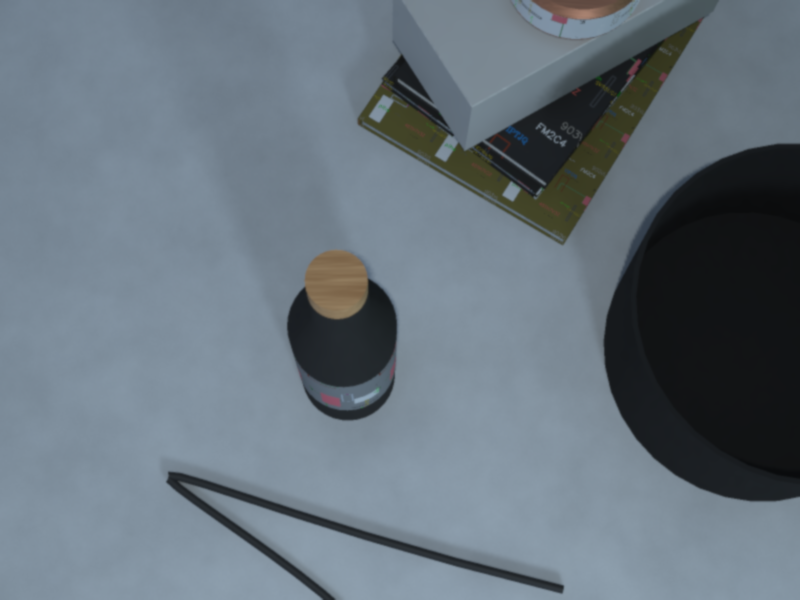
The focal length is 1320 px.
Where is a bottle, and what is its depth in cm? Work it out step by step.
Pixel: (343, 337)
Opposite edges: (288, 335), (396, 335)
Apparent span = 396 - 288 = 108 px
Physical span ≈ 5.8 cm
Distance from the camera = focal length * physical span / apparent span = 1320 * 5.8 / 108 = 70.9 cm
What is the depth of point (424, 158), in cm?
88.5
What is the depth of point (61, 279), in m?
0.865
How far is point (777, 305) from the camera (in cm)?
86.2
